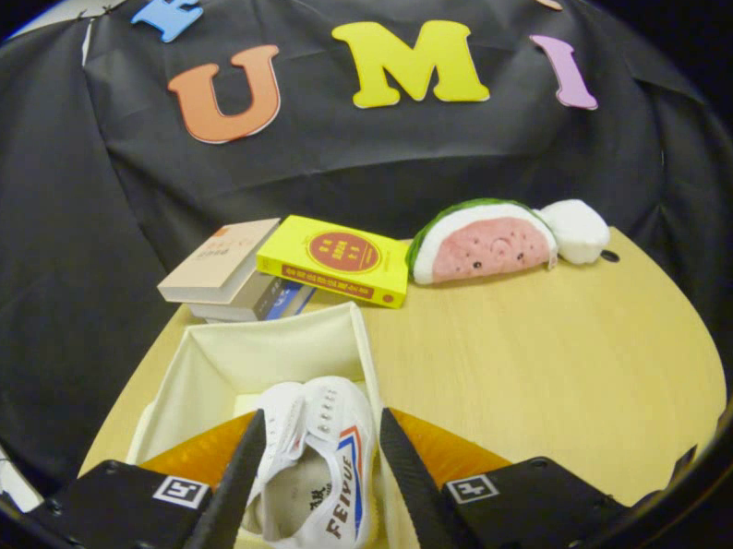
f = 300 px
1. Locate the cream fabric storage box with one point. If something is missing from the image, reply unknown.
(246, 363)
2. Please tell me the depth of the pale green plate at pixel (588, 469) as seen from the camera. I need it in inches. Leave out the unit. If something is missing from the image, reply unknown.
unknown
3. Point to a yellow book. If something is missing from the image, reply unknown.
(334, 259)
